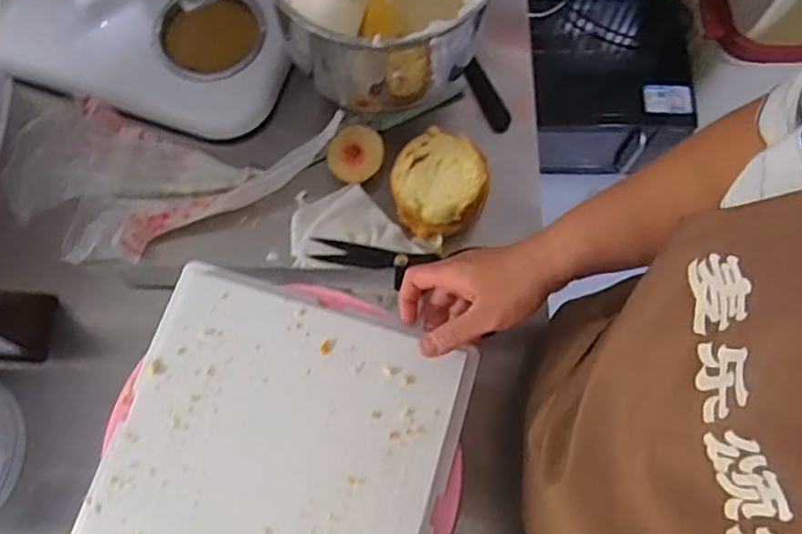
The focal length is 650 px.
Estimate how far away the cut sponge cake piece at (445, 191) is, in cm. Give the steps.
Endpoints: (436, 126), (436, 242)
Real span ≈ 12.3 cm
Apparent span = 242 − 126 = 116 px
Distance from the camera = focal length × real span / apparent span = 650 × 12.3 / 116 = 68.9 cm
